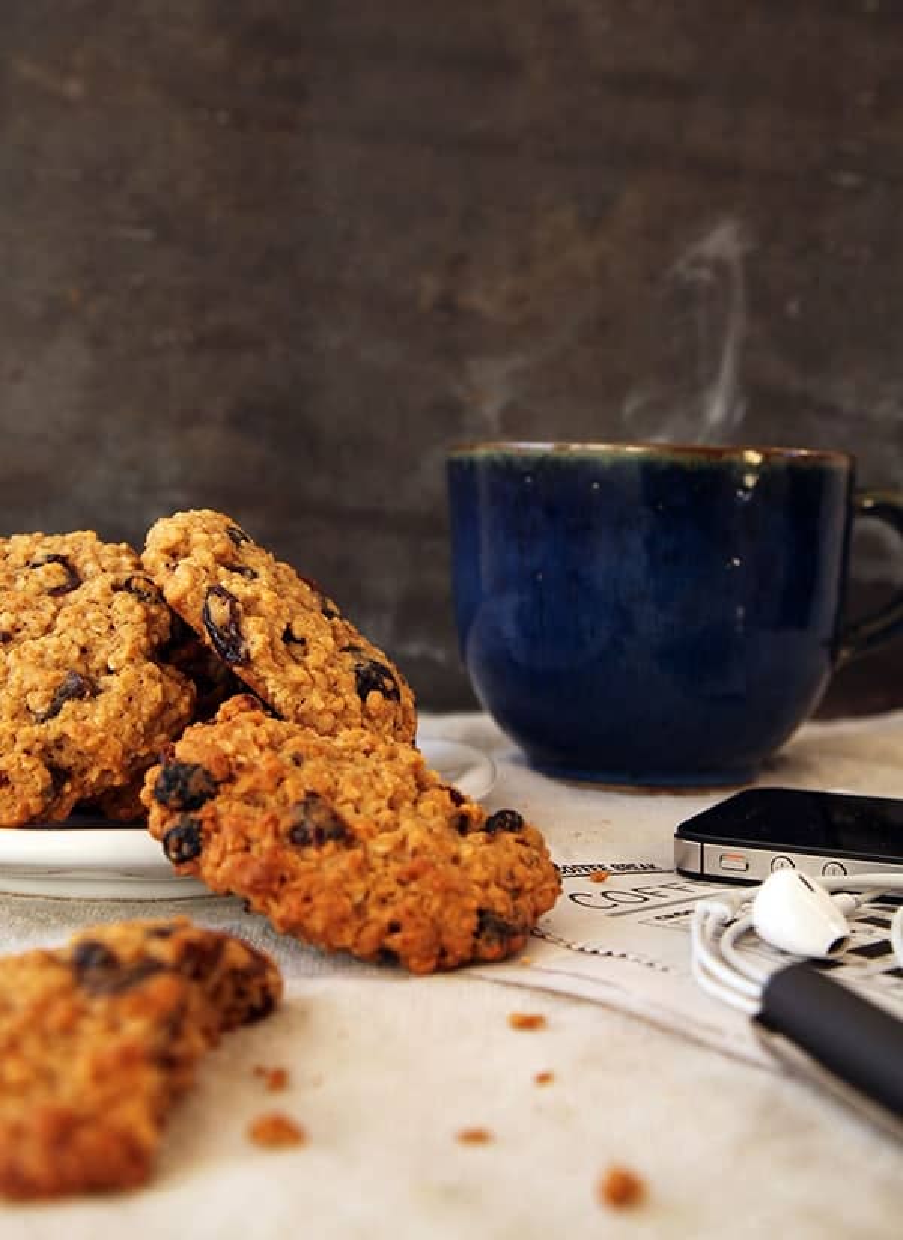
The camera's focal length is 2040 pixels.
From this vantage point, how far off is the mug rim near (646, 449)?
49.1 centimetres or so.
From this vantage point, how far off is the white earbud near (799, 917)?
36.7 centimetres or so.
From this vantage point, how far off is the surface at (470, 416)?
66.4 centimetres or so.
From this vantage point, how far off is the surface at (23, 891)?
39.8 centimetres or so.
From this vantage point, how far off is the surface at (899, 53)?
66.1 centimetres or so.
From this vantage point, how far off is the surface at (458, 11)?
63.4 centimetres or so.
